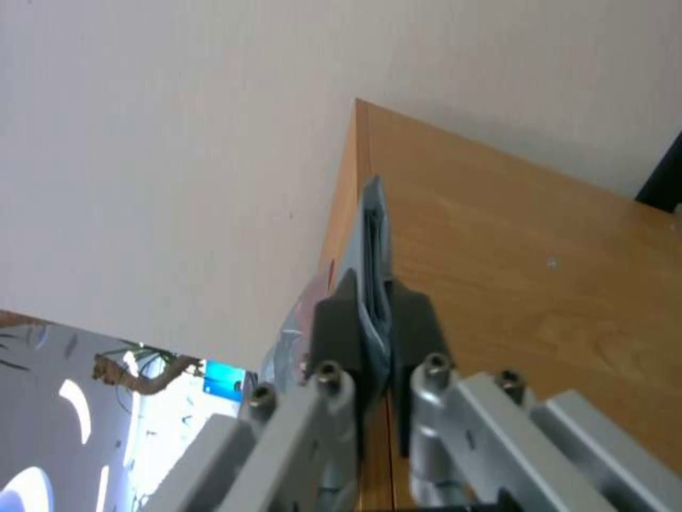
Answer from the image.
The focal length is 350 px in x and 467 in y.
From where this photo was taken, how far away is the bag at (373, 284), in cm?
12.3 cm

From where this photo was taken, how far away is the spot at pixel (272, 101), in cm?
38.5 cm

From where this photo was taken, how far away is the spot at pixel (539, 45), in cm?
36.2 cm

